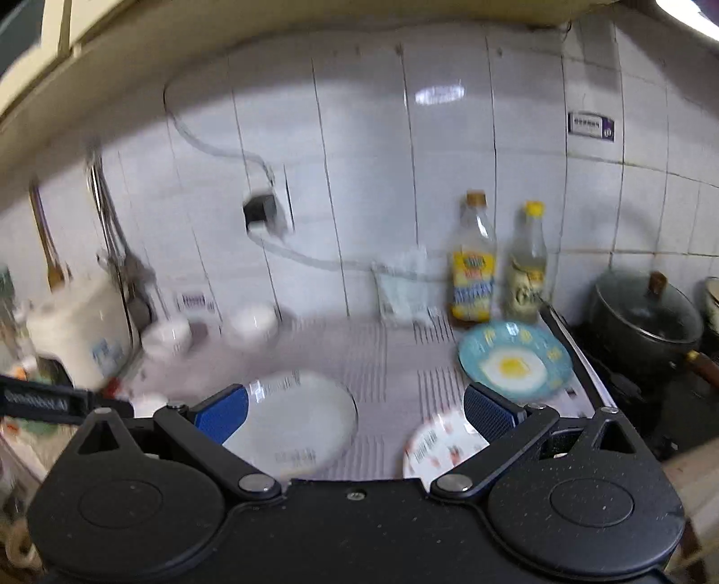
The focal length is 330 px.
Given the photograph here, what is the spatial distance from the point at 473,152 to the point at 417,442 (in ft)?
1.54

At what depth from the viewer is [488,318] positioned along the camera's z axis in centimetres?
58.7

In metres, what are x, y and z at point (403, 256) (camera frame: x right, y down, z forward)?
(0.087, -0.097, 0.601)

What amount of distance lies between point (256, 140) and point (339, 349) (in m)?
0.41

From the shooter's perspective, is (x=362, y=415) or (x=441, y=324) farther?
(x=441, y=324)

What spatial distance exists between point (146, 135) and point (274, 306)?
46.4cm

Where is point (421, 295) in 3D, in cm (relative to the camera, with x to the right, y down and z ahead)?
(12.3, -2.7, 61.1)

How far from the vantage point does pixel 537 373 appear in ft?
1.59

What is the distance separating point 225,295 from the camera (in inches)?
27.46

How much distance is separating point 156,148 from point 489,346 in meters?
0.74

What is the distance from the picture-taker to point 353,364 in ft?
1.90

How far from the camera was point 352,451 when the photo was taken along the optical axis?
0.42m

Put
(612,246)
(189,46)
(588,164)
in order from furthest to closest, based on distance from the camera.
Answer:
(612,246) → (588,164) → (189,46)

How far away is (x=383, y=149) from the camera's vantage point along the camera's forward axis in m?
0.52

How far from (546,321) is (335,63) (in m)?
0.62

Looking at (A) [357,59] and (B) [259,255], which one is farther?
(B) [259,255]

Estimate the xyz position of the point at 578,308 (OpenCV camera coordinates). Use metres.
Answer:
(0.515, -0.003, 0.650)

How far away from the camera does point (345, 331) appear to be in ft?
2.16

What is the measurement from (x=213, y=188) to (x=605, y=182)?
77.5cm

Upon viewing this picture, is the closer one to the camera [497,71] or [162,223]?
[497,71]

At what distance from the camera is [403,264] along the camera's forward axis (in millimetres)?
603

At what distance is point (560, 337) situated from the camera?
561 millimetres

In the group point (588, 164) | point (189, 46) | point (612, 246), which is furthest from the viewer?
point (612, 246)
